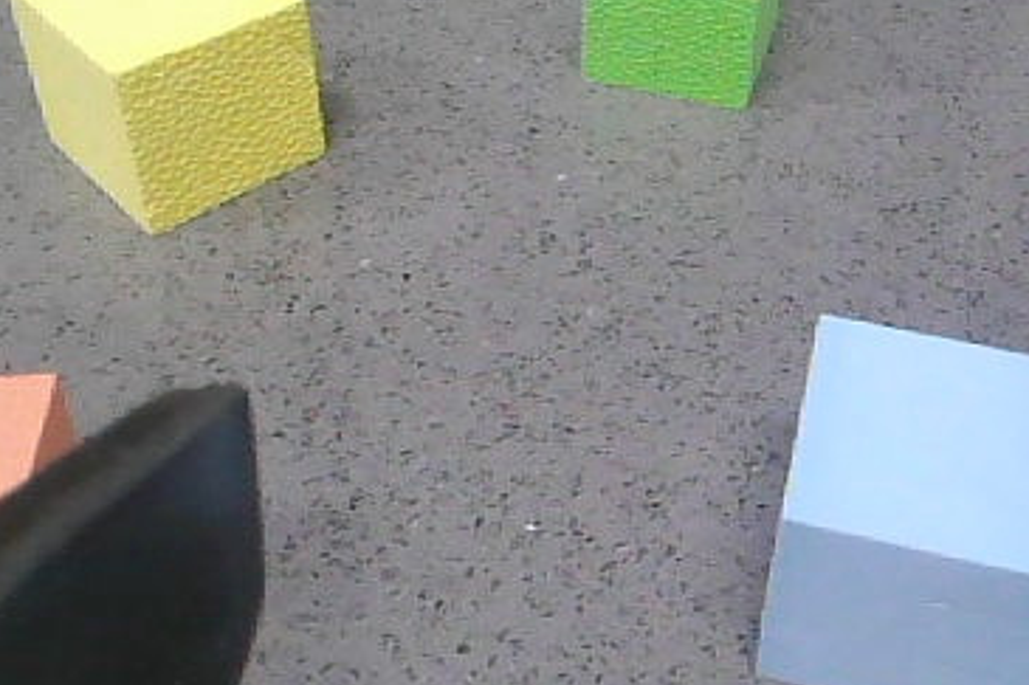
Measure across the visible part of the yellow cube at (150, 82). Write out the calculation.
True size ~ 9.1 cm
Edges: (44, 118), (311, 29)
Size in pixels = sqrt((311 - 44)**2 + (118 - 29)**2) = 281 px
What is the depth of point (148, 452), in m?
0.085
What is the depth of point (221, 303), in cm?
39.6
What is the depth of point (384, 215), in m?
0.430
